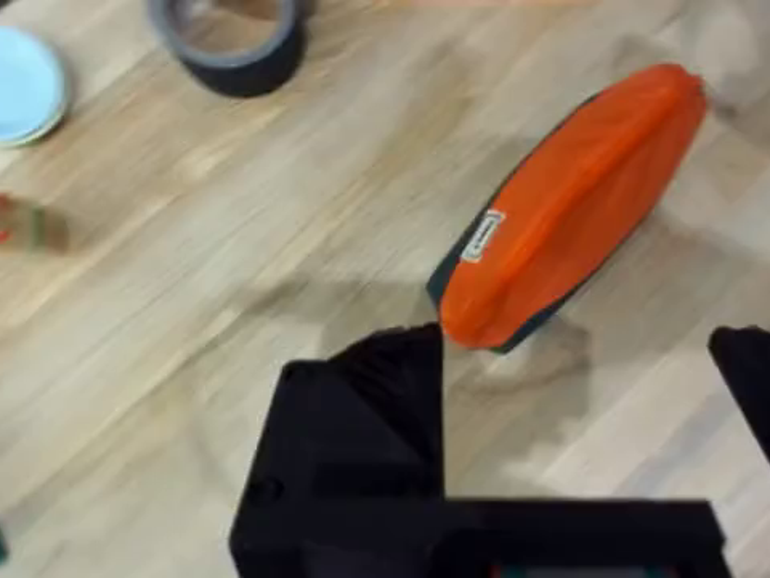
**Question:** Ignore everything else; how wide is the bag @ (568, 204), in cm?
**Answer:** 8.9

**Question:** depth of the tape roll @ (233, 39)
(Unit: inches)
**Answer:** 16.6

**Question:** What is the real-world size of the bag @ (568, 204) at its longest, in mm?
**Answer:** 224

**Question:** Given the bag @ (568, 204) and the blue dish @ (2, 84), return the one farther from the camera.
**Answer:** blue dish

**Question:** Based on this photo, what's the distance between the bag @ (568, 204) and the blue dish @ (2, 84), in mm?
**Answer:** 383

